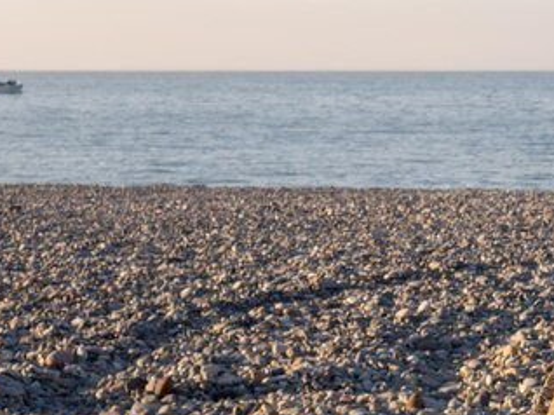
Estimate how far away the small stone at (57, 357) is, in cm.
871.1
